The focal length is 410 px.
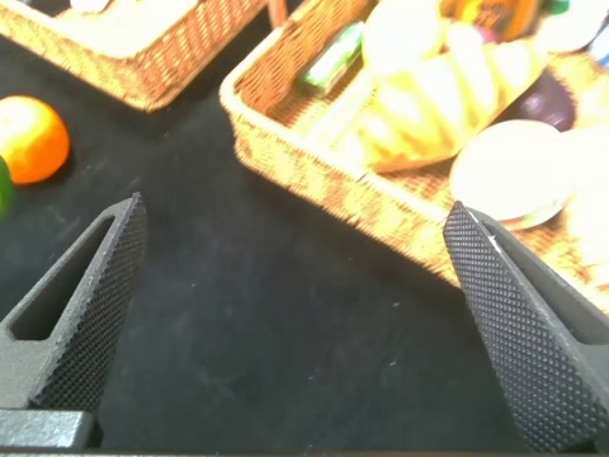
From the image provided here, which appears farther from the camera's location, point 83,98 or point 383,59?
point 83,98

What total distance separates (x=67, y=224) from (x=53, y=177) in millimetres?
55

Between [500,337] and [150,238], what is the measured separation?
0.28 metres

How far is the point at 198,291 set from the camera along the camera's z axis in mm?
304

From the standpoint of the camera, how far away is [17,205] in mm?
342

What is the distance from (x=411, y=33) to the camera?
33.6cm

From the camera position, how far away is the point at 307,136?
0.36 meters

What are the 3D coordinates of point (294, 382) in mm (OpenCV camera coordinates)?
(-7, 103, 275)

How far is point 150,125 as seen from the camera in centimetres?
37.9

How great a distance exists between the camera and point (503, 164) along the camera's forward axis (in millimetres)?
278

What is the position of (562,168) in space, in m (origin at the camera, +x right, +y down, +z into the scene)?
(0.157, -0.037, 0.268)

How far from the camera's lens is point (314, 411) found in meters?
0.27

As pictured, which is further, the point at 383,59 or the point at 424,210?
the point at 383,59

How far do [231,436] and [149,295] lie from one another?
0.385ft

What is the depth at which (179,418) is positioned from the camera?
266 millimetres

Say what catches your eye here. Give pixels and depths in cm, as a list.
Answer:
- orange [23, 137]: 31.8 cm

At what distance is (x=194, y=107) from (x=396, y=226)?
22.5cm

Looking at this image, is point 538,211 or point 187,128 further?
point 187,128
